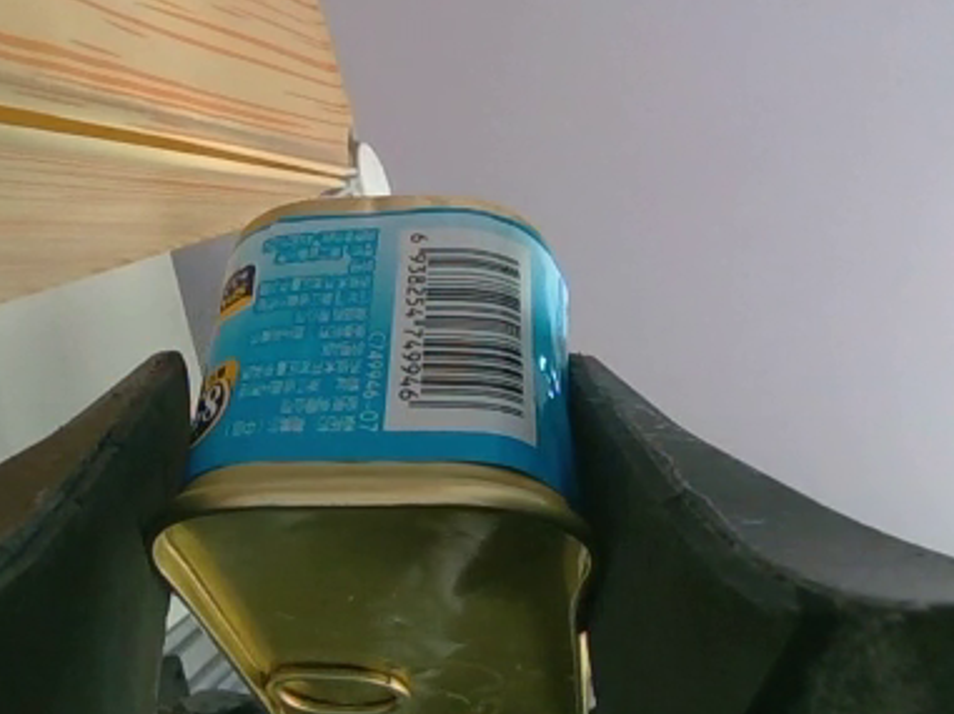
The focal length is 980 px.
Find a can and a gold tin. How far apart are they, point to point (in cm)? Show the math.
Can: at (371, 542), depth ≈ 11.3 cm
Gold tin: at (389, 600), depth ≈ 12.5 cm
Gap across the image ≈ 1.1 cm
Depth gap = 12.5 - 11.3 = 1.2 cm
Total distance = √(gap across the image² + depth gap²) = √(1.1² + 1.2²) = 1.6 cm
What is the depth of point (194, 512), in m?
0.109
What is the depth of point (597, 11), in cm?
80.0
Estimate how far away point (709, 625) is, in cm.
7.8
